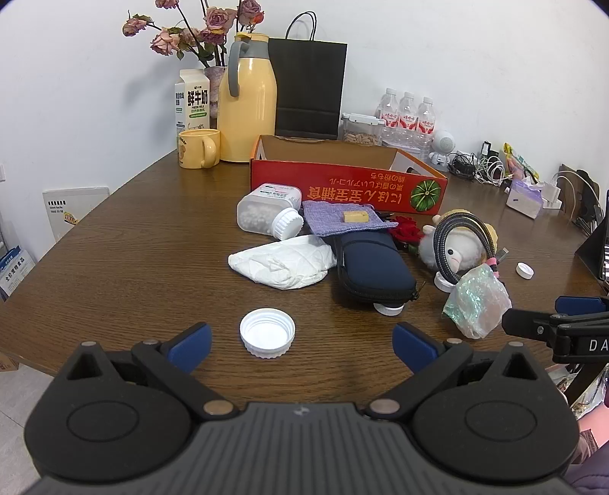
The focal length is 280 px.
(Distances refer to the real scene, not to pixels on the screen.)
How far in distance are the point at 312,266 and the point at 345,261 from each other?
0.038 metres

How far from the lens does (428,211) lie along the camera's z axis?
0.463m

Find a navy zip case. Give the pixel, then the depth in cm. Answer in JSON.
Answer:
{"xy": [371, 267], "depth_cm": 25.3}

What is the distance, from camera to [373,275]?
24.4cm

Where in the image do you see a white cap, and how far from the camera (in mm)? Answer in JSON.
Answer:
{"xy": [267, 332], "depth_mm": 206}

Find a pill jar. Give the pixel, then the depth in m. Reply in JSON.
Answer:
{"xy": [266, 208], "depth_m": 0.331}

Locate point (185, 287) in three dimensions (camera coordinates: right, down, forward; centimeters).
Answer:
(-11.3, 3.2, 25.8)

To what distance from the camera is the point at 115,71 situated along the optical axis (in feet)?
2.173

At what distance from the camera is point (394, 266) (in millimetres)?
257

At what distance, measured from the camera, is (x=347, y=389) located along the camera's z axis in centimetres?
18.4

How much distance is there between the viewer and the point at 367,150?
61.8 cm

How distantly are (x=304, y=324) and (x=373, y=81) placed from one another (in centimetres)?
81.3

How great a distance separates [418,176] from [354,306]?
0.909 ft

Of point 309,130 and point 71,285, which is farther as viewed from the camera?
point 309,130

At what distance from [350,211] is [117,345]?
12.31 inches

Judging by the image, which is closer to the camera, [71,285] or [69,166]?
[71,285]

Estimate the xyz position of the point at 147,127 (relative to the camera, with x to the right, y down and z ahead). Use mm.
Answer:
(-525, -429, 790)

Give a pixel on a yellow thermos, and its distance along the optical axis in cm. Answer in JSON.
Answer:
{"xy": [247, 103], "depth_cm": 55.5}

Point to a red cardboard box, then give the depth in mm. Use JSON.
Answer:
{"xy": [335, 189], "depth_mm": 426}

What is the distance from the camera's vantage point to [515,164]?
0.799 metres

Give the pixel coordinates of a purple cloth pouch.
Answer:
[342,219]

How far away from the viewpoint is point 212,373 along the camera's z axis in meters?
0.184

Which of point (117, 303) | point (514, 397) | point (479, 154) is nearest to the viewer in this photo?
point (514, 397)
